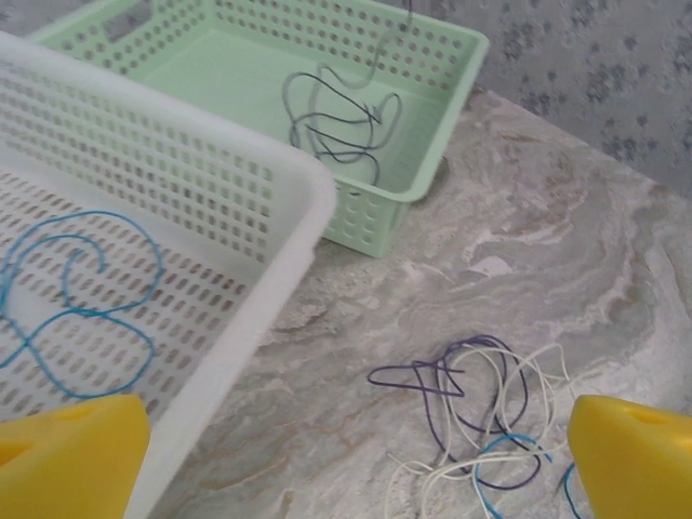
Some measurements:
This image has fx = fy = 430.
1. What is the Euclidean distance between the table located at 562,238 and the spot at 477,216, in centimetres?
around 7.8 centimetres
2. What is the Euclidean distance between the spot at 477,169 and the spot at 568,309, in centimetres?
around 16.2 centimetres
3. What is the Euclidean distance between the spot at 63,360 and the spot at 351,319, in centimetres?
around 18.8 centimetres
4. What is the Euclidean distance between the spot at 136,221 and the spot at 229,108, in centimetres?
around 16.3 centimetres
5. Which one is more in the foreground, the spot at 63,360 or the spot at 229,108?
the spot at 63,360
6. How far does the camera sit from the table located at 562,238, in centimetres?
around 37.7 centimetres
